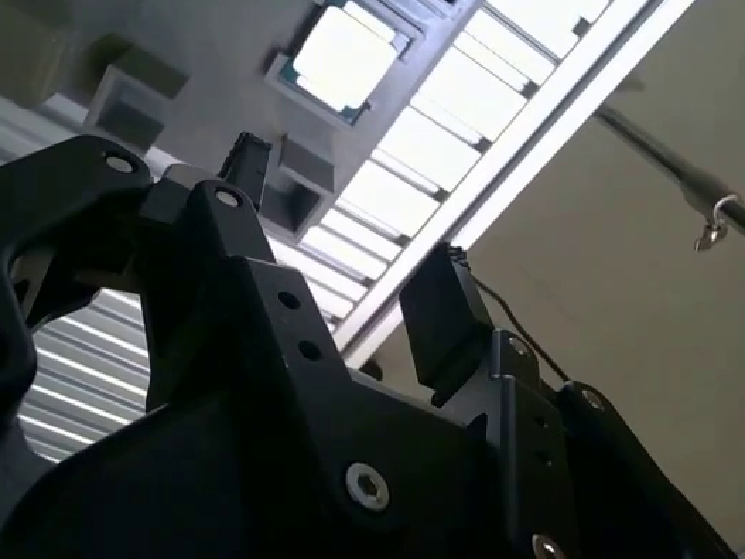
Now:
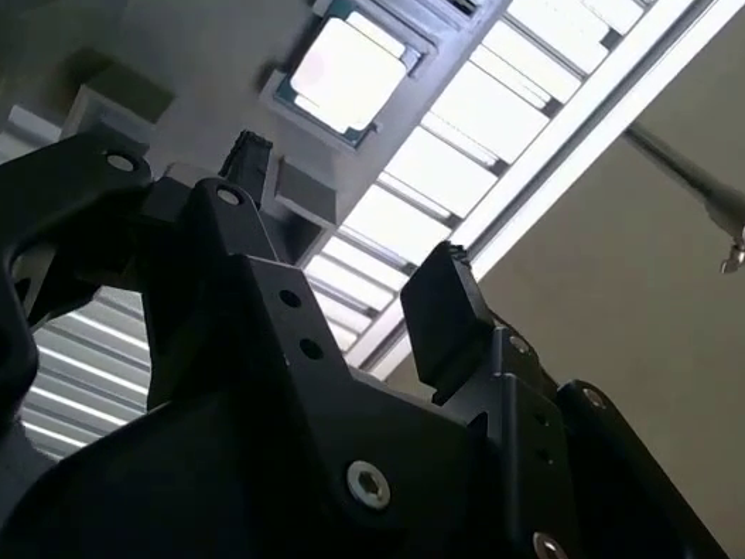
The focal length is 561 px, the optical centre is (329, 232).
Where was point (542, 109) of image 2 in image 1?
[520, 91]
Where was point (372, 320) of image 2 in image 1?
[367, 289]
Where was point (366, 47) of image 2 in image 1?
[361, 32]
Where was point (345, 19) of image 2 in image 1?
[342, 7]
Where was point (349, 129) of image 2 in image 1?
[346, 107]
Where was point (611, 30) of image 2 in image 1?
[581, 19]
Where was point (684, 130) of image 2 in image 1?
[675, 126]
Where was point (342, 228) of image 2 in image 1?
[340, 201]
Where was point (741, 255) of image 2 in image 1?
[713, 234]
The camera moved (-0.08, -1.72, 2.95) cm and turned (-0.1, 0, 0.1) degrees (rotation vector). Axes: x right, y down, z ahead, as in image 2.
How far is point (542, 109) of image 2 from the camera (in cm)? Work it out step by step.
In image 1: (520, 91)
Lens distortion: small
With the camera's turn undone = (520, 91) rotated by (0.1, 0, -0.1) degrees = (520, 90)
Disparity in x = 520 − 542 = -22 px
Pixels from centre = 520 − 329 = 191 px
Depth = (focal length × move right − pixels from centre × move ahead) ÷ disparity = (561 × (-0.08) − 191 × 2.95) ÷ (-22) = (-44.88 − 563.45) ÷ (-22) = -608.33 ÷ (-22) = 27.7 cm
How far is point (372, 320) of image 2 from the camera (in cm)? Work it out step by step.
In image 1: (367, 289)
Lens distortion: small
With the camera's turn undone = (367, 289) rotated by (0.1, 0, -0.1) degrees = (367, 288)
Disparity in y = 288 − 320 = -32 px
Pixels from centre = 288 − 232 = 56 px
Depth = (focal length × move down − pixels from centre × move ahead) ÷ disparity = (561 × (-1.72) − 56 × 2.95) ÷ (-32) = (-964.92 − 165.2) ÷ (-32) = -1130.12 ÷ (-32) = 35.3 cm
